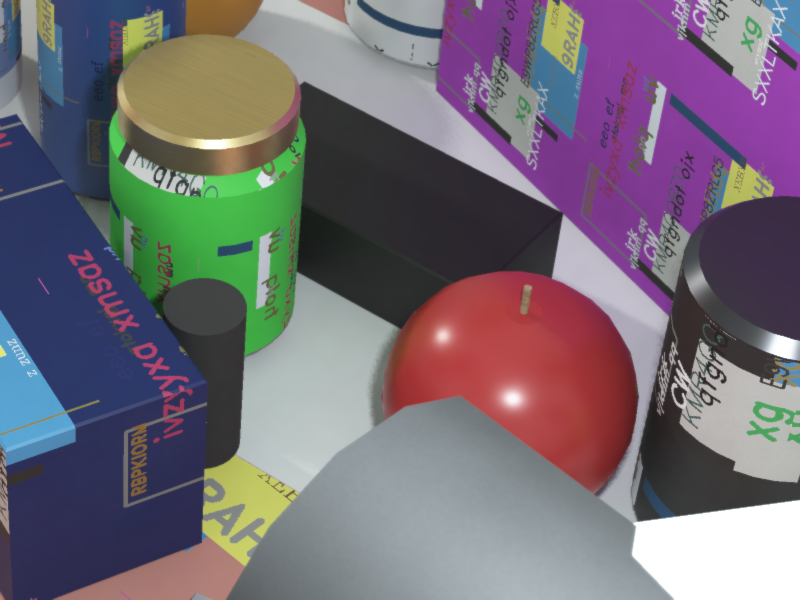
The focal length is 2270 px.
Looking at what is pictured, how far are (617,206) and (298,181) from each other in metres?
0.135

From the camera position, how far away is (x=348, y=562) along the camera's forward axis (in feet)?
1.184

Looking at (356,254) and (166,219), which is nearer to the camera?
(166,219)

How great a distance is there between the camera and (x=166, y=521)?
70.8 cm

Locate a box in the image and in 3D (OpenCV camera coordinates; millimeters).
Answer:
(405, 214), at (2, -30, 800)

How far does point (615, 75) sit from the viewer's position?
0.799 m

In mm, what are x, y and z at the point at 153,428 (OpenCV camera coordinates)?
(-73, 38, 676)

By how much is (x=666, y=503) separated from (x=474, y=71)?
226 millimetres

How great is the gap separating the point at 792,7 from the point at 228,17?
25.5cm

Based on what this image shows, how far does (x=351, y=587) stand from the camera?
35.9 cm

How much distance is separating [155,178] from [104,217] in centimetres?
11.3

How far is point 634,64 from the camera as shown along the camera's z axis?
0.787 metres

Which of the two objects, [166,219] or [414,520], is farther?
[166,219]

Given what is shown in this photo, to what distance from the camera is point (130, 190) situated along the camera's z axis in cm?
73.7

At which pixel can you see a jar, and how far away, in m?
(210, 174), 0.723 m

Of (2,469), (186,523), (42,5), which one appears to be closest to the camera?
(2,469)

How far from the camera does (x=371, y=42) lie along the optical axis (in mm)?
917

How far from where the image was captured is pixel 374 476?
36.8cm

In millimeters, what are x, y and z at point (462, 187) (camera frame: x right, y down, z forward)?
(22, -40, 813)
